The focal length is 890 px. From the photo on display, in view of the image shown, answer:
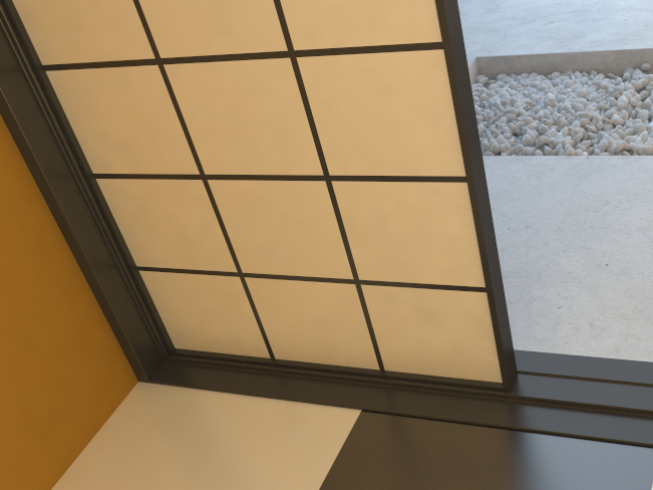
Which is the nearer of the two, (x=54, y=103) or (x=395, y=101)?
(x=395, y=101)

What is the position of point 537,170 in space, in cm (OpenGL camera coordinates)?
(71, 25, -296)

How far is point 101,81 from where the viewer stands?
1896 millimetres

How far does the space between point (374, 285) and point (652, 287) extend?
86 centimetres

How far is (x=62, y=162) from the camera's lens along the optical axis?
6.64 feet

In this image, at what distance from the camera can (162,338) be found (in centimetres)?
232

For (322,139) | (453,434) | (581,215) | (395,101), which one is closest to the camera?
(395,101)

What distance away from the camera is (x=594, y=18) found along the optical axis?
374 cm

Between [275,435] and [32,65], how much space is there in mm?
945

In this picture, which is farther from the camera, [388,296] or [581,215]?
[581,215]

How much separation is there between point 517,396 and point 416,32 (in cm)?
82

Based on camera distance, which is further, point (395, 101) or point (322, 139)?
point (322, 139)

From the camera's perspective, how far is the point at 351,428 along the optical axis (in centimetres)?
197

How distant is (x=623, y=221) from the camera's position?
259 centimetres

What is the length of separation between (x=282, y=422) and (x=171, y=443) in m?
0.27

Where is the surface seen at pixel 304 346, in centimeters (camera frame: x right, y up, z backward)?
(-5, -25, -213)

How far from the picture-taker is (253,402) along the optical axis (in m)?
2.13

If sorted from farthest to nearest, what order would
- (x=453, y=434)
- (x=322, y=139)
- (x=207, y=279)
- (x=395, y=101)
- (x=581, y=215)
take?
(x=581, y=215) > (x=207, y=279) > (x=453, y=434) > (x=322, y=139) > (x=395, y=101)

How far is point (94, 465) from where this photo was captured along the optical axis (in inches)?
82.1

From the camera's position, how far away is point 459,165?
1.64m

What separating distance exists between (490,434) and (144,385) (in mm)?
933

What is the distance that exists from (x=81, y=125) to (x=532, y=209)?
1415 millimetres

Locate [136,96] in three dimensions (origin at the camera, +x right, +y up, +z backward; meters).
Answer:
(-0.39, 0.30, -1.88)
